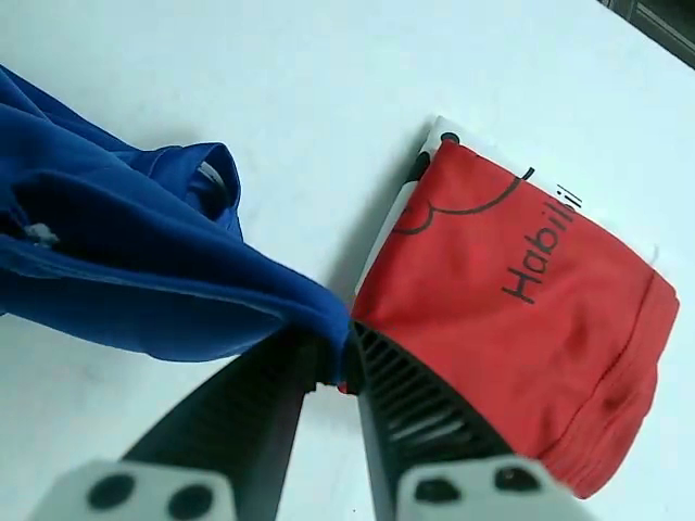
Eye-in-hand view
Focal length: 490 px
Looking at this photo, what's the depth of pixel (x=516, y=185)?
A) 260 millimetres B) 127 millimetres
A
How much distance separates the camera from pixel (x=409, y=426)?
A) 93 millimetres B) 193 millimetres
A
Which is further into the scene, pixel (x=134, y=470) or pixel (x=634, y=498)?
A) pixel (x=634, y=498) B) pixel (x=134, y=470)
A
Guess how far pixel (x=642, y=500) is from the lens.
A) 592 millimetres B) 300 millimetres C) 152 millimetres D) 1170 millimetres
B
Using depth, how far is pixel (x=642, y=500) from pixel (x=409, y=426)?
A) 288 millimetres B) 595 millimetres
A
How far is pixel (x=251, y=227) from me, looking through this camera?
A) 146 millimetres B) 252 millimetres
B
